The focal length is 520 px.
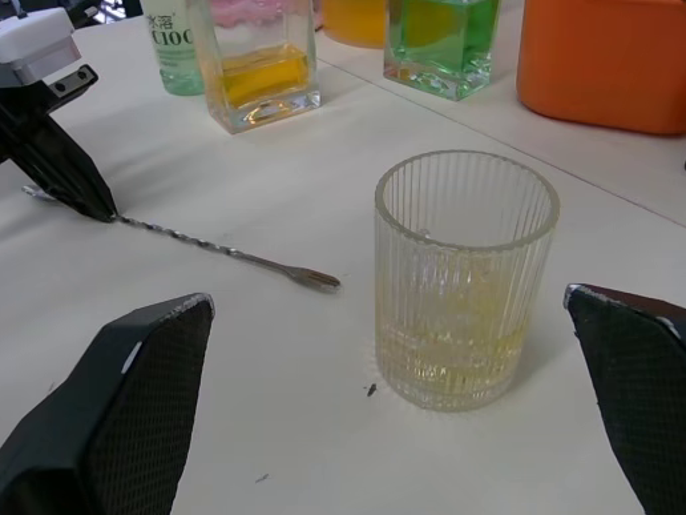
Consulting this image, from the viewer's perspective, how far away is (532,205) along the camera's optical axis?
202mm

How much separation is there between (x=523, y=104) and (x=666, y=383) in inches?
16.77

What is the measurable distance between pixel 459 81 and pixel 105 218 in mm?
309

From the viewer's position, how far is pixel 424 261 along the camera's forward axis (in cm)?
17.7

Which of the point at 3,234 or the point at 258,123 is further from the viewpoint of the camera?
the point at 258,123

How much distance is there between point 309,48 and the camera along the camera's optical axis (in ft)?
1.402

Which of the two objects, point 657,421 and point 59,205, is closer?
point 657,421

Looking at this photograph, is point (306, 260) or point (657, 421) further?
point (306, 260)

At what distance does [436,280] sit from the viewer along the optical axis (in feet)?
0.582

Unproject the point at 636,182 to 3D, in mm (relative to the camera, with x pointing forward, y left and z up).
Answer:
(358, -201, 51)

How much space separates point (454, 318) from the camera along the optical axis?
18.3 cm

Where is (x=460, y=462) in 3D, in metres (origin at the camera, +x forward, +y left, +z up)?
(0.206, -0.047, -0.082)

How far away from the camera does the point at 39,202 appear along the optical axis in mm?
357

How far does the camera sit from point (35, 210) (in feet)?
1.146

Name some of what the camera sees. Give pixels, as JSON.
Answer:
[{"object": "ribbed glass", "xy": [467, 278]}]

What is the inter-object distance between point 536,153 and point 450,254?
0.259 m

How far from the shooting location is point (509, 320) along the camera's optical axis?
0.194 meters

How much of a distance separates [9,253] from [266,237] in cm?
15.7
